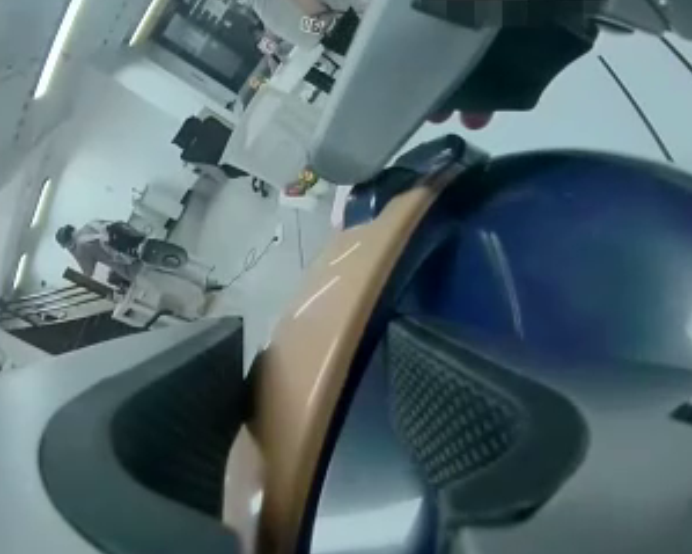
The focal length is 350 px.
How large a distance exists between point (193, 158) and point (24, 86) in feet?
7.341

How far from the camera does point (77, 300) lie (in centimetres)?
519.4

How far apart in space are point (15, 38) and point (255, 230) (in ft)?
9.556

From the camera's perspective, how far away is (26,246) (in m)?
4.843

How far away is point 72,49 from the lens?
2911 millimetres

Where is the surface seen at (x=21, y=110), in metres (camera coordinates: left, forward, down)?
(3.697, 2.680, -1.575)

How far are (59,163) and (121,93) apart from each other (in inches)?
62.80

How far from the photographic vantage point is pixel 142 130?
4.228 meters

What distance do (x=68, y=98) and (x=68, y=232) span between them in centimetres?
267.8

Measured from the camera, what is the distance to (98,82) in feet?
11.654

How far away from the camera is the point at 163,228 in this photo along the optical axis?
540.1cm

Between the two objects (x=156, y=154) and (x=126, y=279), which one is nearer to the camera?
(x=126, y=279)

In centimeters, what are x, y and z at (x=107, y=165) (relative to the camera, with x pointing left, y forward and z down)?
(362.3, 441.0, -146.2)

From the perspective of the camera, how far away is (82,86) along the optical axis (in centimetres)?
351.9

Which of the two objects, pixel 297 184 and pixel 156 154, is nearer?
pixel 297 184

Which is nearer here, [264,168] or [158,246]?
[264,168]

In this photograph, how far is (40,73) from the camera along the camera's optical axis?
2073 mm
